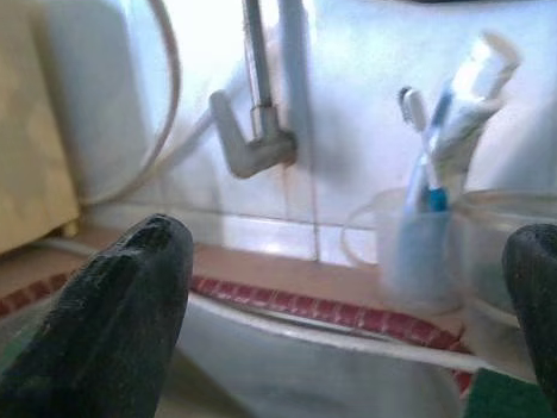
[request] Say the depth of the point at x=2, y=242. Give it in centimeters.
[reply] Maybe 51.4cm.
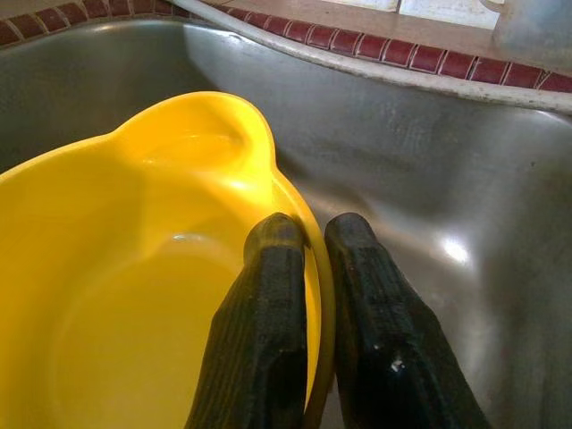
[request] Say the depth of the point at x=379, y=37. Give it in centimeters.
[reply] Maybe 26.3cm.
